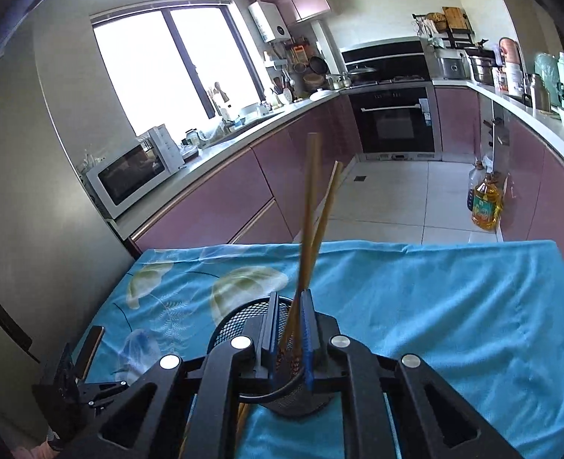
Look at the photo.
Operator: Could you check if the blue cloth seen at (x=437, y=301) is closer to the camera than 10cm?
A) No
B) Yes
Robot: A
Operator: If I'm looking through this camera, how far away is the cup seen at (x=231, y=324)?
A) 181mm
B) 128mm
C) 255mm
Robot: A
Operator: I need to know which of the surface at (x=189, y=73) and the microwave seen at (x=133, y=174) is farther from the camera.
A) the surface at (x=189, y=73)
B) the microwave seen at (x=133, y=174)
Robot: A
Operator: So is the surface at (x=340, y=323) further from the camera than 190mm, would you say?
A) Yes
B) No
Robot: A
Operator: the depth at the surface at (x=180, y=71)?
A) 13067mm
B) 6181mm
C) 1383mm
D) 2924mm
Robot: C
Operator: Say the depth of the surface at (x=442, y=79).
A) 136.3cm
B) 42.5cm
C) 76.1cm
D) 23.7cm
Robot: A
